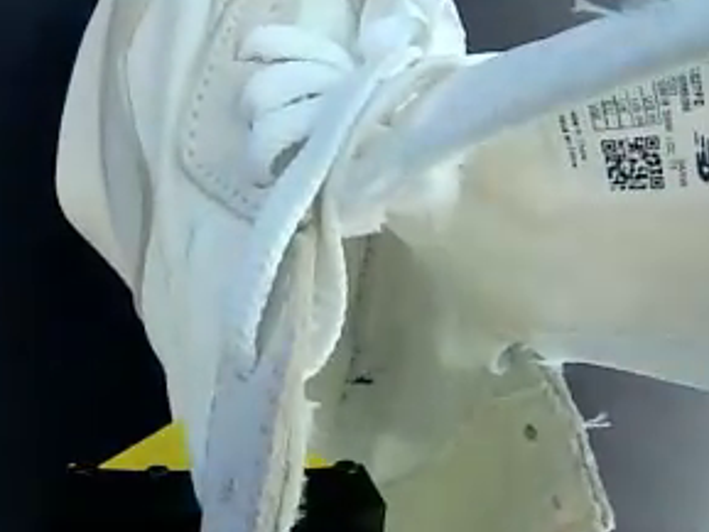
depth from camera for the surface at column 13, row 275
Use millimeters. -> Close to 159 millimeters.
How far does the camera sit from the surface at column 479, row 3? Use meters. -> 0.263 meters.
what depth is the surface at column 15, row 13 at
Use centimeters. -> Maybe 15.9 centimeters.
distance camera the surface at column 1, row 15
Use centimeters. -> Somewhere near 15.6 centimeters.
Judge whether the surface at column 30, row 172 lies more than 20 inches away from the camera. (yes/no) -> no
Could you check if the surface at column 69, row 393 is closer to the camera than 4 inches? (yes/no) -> no
